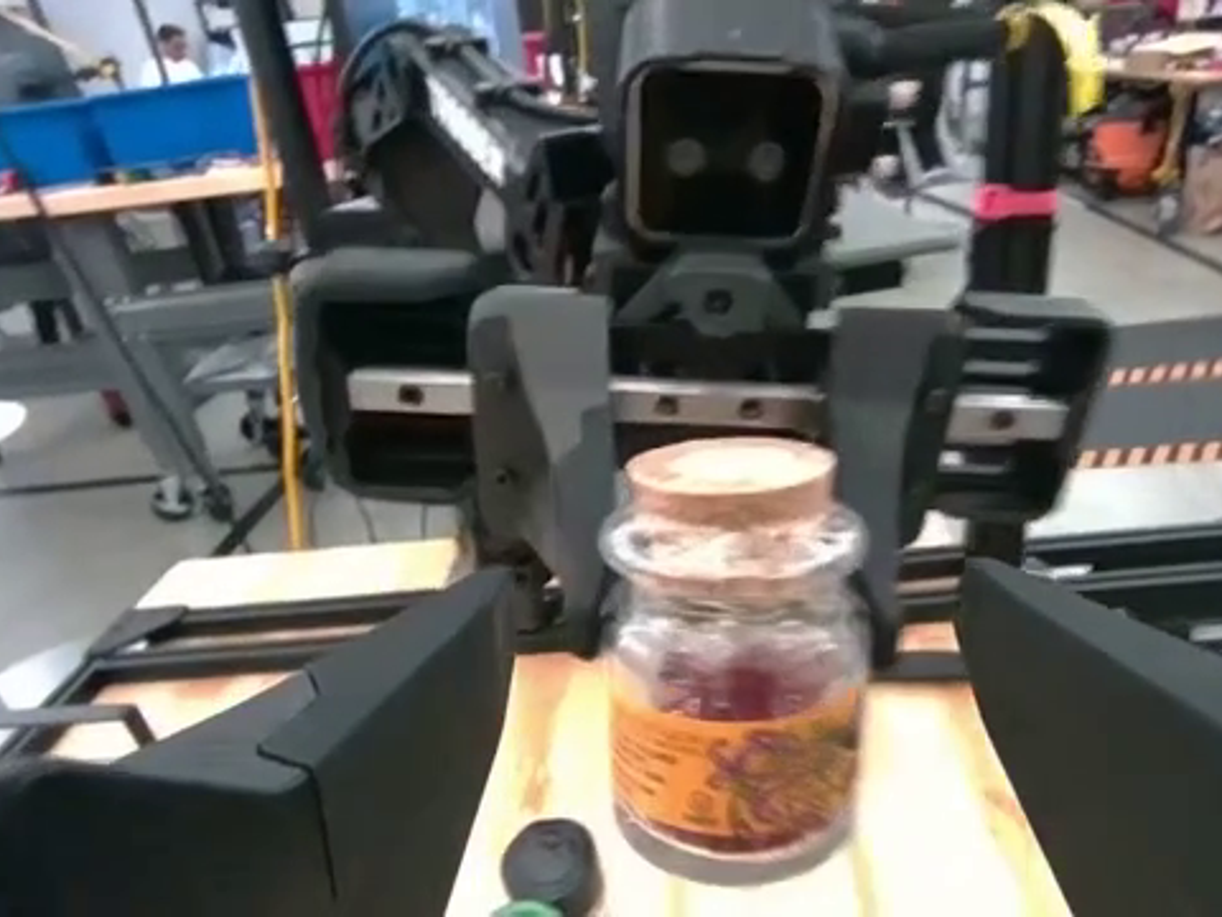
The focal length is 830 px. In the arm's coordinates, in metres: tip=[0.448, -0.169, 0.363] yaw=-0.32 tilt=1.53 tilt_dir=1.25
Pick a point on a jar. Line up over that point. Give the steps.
Jar: pixel (724, 676)
Where the gripper would land: (741, 609)
Error right in the picture ≈ -0.003 m
Error up in the picture ≈ -0.003 m
Picture right, in the arm's axes = (cos(yaw), sin(yaw)) = (cos(-0.32), sin(-0.32)) = (0.949, -0.315)
Picture up, in the arm's axes = (-sin(yaw), cos(yaw)) = (0.315, 0.949)
Move = error right · picture right + error up · picture up = -0.003 · (0.949, -0.315) + (-0.003) · (0.315, 0.949) = (-0.004, -0.002) m
Goal = tip + move = (0.448, -0.169) + (-0.004, -0.002) = (0.444, -0.171) m
Distance to move = √((-0.004)² + (-0.002)²) = 0.004 m
Already lined up (within 0.02 m)? 0.004 < 0.02, so yes
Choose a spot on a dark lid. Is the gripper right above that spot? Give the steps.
Dark lid: pixel (538, 864)
Where the gripper would land: (741, 609)
Error right in the picture ≈ -0.093 m
Error up in the picture ≈ 0.175 m (as if seen from straight overhead; perspective puts the point's pixel below the landing spot)
Picture right, in the arm's axes = (cos(yaw), sin(yaw)) = (cos(-0.32), sin(-0.32)) = (0.949, -0.315)
Picture up, in the arm's axes = (-sin(yaw), cos(yaw)) = (0.315, 0.949)
Move = error right · picture right + error up · picture up = -0.093 · (0.949, -0.315) + 0.175 · (0.315, 0.949) = (-0.033, 0.195) m
Goal = tip + move = (0.448, -0.169) + (-0.033, 0.195) = (0.415, 0.026) m
Distance to move = √((-0.033)² + 0.195²) = 0.198 m
Lined up (within 0.02 m)? 0.198 ≥ 0.02, so no
